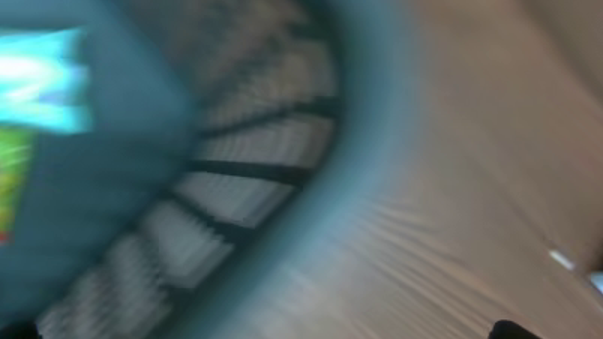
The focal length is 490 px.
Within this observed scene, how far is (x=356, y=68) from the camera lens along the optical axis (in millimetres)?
189

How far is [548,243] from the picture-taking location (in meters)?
0.560

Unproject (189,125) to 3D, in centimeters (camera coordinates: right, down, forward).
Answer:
(-9.5, -3.7, 40.6)

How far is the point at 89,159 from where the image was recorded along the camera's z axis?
0.387 meters

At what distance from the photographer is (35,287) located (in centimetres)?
36.9

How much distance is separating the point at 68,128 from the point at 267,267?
27.1 cm

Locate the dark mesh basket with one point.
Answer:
(269,129)

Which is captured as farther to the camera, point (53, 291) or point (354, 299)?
point (354, 299)

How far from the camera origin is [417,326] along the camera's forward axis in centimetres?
50.7

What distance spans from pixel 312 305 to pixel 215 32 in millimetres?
275

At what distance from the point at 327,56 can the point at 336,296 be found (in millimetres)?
324

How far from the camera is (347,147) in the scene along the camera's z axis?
185 mm

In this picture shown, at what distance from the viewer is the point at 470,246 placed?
0.529 metres

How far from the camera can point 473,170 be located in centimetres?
53.2

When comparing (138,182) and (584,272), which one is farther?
(584,272)

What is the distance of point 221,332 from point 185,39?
0.331 metres

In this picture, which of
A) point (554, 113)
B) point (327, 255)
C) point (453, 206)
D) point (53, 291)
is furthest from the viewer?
point (554, 113)

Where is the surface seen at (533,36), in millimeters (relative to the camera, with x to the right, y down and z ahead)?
(253, -146, 560)
